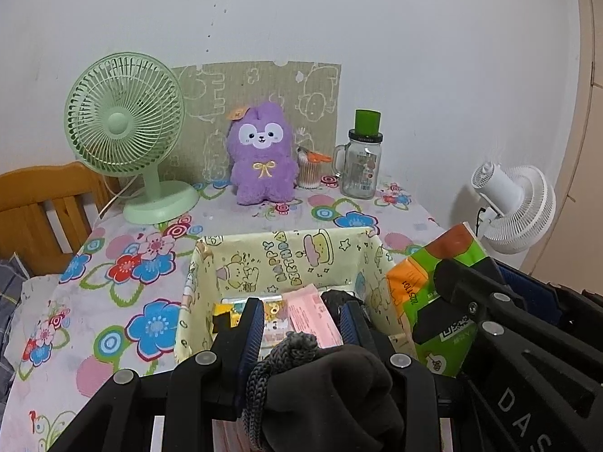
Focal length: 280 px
Measured from the camera, the farther of the green lid and the cotton-swab pot is the cotton-swab pot.
The distance between the camera and the green desk fan comes out to thirty-five centimetres.
The purple plush toy appears at a camera distance of fifty-two centimetres.
Looking at the yellow cartoon-print fabric box and the grey knitted cuff, the one further back is the yellow cartoon-print fabric box.
